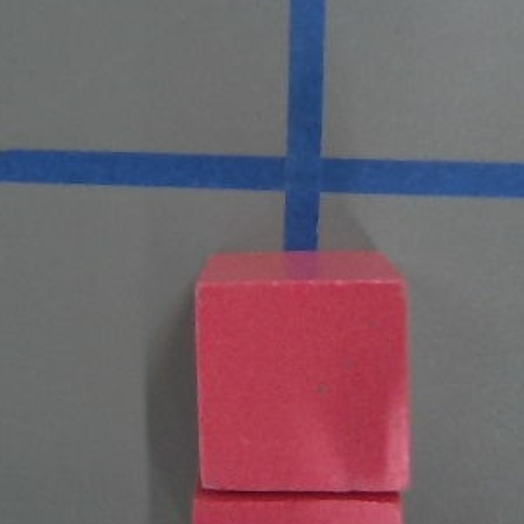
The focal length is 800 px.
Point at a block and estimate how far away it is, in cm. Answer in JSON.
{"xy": [301, 332], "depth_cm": 18.6}
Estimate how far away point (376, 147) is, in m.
0.230
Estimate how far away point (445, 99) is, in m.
0.227
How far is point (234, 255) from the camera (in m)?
0.230
